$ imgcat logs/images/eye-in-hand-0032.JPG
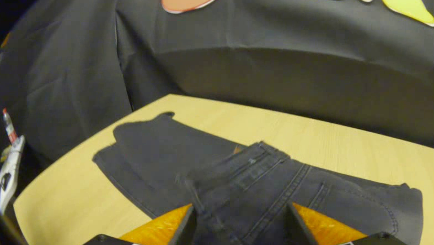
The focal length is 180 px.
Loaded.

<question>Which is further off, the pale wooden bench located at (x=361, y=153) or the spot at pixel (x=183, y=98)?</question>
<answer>spot at pixel (x=183, y=98)</answer>
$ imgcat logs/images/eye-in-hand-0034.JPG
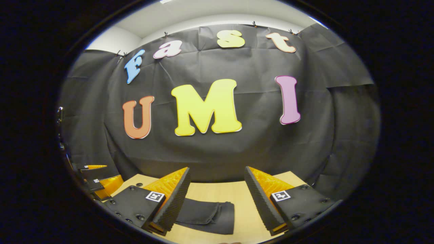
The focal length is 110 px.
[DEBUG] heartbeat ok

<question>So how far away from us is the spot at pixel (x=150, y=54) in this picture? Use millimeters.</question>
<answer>567</answer>
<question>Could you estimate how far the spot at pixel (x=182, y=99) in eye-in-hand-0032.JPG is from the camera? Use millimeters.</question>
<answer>635</answer>
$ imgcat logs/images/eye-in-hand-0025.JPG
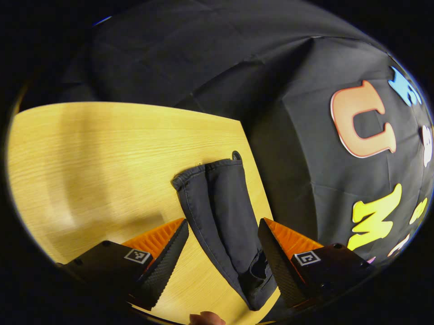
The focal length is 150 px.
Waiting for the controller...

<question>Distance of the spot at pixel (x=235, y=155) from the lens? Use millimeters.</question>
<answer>409</answer>
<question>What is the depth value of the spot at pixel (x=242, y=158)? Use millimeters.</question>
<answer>447</answer>
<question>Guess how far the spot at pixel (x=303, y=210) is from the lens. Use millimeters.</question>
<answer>442</answer>
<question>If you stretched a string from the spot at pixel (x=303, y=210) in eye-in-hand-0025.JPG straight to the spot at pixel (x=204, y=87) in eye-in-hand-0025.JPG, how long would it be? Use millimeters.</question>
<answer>653</answer>
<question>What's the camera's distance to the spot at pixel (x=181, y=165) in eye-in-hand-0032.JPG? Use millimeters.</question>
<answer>299</answer>
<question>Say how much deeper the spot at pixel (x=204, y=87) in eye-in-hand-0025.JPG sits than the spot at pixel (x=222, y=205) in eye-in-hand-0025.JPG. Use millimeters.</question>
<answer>232</answer>
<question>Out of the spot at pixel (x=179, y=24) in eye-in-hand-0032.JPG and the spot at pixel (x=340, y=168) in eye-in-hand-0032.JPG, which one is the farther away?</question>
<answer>spot at pixel (x=179, y=24) in eye-in-hand-0032.JPG</answer>
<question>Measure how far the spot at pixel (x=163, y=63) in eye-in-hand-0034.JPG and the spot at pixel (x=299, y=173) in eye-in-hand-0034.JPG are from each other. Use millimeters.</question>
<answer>1357</answer>
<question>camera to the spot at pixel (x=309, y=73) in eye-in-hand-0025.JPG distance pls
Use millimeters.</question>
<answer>313</answer>
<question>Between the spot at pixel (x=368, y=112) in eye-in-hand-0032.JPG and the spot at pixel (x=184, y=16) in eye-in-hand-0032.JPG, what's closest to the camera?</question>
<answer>spot at pixel (x=368, y=112) in eye-in-hand-0032.JPG</answer>
